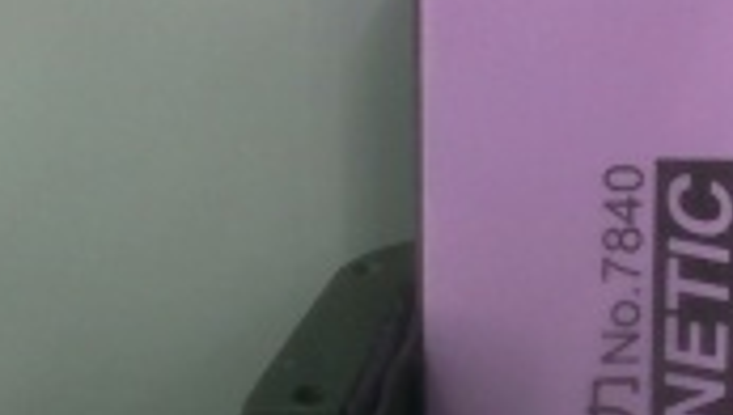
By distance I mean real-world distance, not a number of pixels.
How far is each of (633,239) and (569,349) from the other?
11mm

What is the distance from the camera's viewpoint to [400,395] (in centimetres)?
7.7

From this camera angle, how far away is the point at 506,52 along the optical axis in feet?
0.259

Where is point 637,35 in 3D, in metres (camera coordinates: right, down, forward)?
(0.023, -0.015, 0.077)

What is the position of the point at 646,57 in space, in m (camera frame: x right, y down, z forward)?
(0.024, -0.013, 0.077)

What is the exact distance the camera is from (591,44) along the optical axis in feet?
0.255

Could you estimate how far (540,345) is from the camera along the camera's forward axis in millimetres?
79

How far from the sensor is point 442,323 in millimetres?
81

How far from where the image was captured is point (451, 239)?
0.080 meters

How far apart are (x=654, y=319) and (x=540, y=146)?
0.018m

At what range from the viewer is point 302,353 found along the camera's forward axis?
7.8 centimetres

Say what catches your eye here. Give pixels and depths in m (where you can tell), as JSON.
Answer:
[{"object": "eraser", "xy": [692, 273], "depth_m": 0.077}, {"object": "board", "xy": [36, 209]}]

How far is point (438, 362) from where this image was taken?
0.081 metres

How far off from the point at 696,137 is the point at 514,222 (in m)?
0.017
